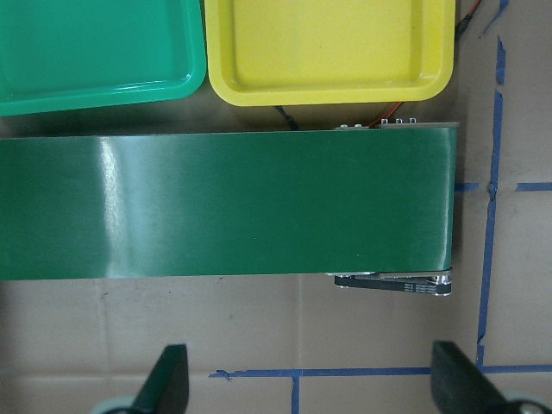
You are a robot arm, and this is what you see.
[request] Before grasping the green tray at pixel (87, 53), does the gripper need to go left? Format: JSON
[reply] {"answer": true}
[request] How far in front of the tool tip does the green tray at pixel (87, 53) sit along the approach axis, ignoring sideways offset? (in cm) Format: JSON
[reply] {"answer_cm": 31.2}
